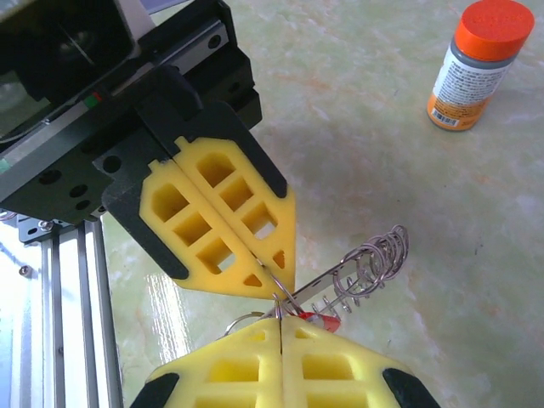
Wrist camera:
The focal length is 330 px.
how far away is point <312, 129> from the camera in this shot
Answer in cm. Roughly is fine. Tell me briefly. It's about 37 cm away.
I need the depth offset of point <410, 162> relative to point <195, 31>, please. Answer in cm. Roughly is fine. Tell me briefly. Around 22 cm, I think.
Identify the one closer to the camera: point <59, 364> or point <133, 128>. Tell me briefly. That would be point <133, 128>.
